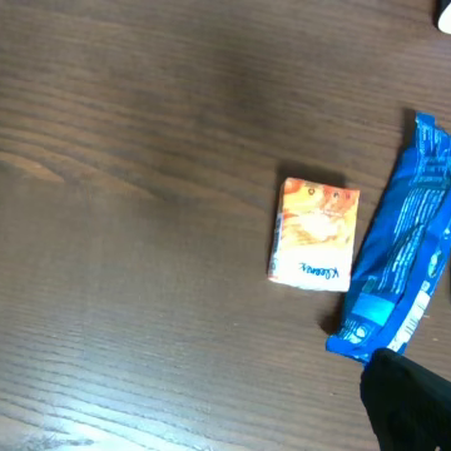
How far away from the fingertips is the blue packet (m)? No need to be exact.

0.26 metres.

